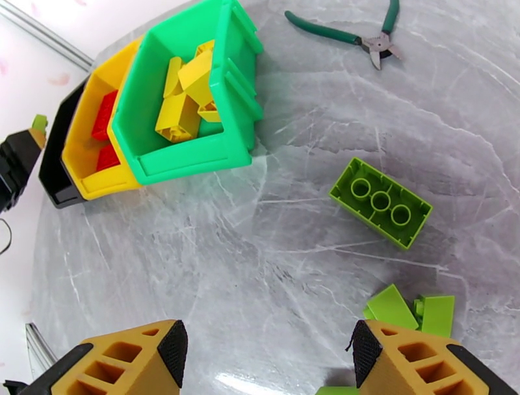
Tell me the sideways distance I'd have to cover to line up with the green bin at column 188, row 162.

6.6 cm left

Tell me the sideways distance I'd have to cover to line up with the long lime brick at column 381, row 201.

7.0 cm right

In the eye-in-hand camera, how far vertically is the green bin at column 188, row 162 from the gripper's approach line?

1.3 cm up

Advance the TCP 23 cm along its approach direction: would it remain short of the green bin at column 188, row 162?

no

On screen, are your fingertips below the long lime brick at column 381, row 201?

yes

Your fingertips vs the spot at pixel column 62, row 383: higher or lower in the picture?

higher

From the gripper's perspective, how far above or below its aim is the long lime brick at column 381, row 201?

0.9 cm up

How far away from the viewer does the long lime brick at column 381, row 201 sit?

16.3 cm

